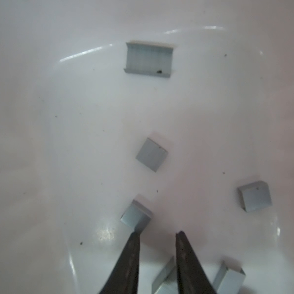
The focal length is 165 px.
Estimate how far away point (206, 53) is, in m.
0.089
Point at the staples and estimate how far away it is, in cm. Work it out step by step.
Location: (152, 155)
Opposite edges: (141, 147), (162, 162)
Apparent size = √((162 − 141)² + (162 − 147)²) = 26 px
True size ≈ 1.4 cm
Distance from the camera = focal length × true size ÷ apparent size = 165 × 1.4 ÷ 26 = 8.9 cm
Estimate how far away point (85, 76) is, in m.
0.091
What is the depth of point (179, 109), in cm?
9.3
